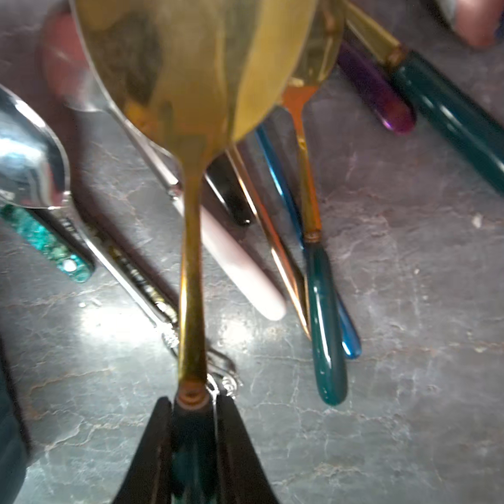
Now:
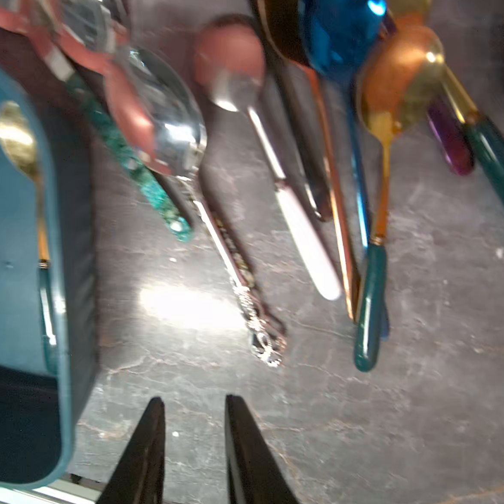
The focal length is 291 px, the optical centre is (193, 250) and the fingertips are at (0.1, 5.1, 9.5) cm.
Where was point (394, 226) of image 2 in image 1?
[334, 214]
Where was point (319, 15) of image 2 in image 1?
out of view
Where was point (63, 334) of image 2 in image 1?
out of view
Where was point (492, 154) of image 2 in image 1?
[434, 98]
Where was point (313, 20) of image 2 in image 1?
out of view
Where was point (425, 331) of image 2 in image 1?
[406, 337]
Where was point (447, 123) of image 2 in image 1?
[366, 70]
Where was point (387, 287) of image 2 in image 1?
[344, 293]
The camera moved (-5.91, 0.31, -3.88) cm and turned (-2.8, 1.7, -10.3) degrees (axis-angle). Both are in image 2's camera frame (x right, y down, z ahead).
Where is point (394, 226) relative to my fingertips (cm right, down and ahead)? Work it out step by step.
In image 1: (334, 214)
Lens distortion: small
Without the rotation = (334, 214) rotated by (2.8, -1.7, 10.3) degrees = (330, 225)
Disparity in x = 330 - 394 = -64 px
Pixels from centre = 330 - 193 = 137 px
Depth = (focal length · move right - pixels from centre · move ahead) / disparity = (291 · (-5.91) - 137 · (-3.88)) / (-64) = (-1719.81 - (-531.56)) / (-64) = -1188.25 / (-64) = 18.6 cm
Right of the camera = (x - centre x) · depth / focal length = (394 - 193) · 18.6 / 291 = 12.8 cm
Down from the camera = (y - centre y) · depth / focal length = (226 - 250) · 18.6 / 291 = -1.5 cm
Offset = (right, down, depth) - fingertips = (12.8, -1.5, 18.6) - (0.1, 5.1, 9.5) = (12.7, -6.6, 9.1) cm
Is that point where the fingertips would close? no
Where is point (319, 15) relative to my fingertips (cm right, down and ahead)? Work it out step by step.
In image 1: out of view, so can't triangulate
Depth ≈ 13.9 cm
Right of the camera ≈ 6.0 cm
Down from the camera ≈ -10.5 cm
Offset = (right, down, depth) - fingertips = (6.0, -10.5, 13.9) - (0.1, 5.1, 9.5) = (5.9, -15.6, 4.4) cm
Is that point where the fingertips would close? no
